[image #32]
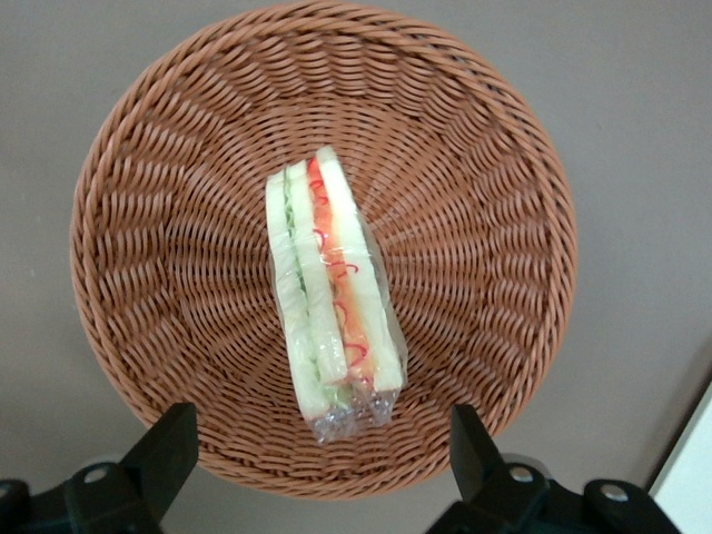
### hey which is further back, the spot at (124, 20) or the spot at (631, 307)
the spot at (631, 307)

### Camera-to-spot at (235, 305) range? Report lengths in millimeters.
294 mm

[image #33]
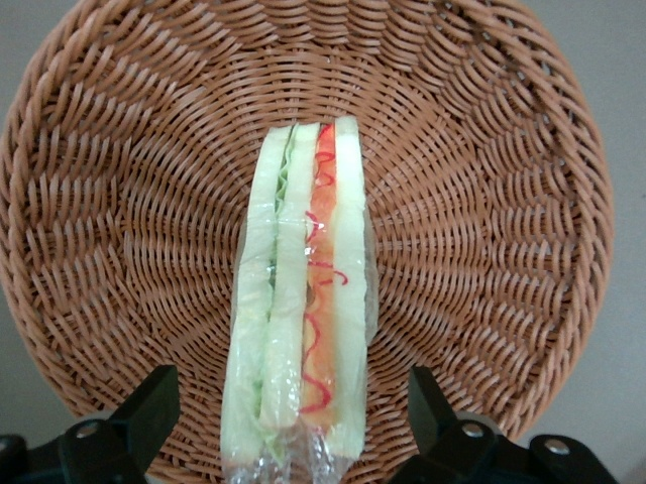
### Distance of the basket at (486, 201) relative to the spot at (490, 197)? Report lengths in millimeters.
3 mm

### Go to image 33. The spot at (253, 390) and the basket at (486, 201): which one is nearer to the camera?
the spot at (253, 390)

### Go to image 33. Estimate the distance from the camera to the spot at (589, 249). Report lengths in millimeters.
175 mm

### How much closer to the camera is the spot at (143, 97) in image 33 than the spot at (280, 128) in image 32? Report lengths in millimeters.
69 mm

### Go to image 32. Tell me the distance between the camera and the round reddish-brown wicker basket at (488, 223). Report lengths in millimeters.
284 mm

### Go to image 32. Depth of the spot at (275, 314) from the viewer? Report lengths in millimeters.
294 mm

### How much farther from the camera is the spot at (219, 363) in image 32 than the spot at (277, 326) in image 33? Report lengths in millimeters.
168 mm

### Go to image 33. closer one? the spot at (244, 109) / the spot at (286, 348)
the spot at (286, 348)

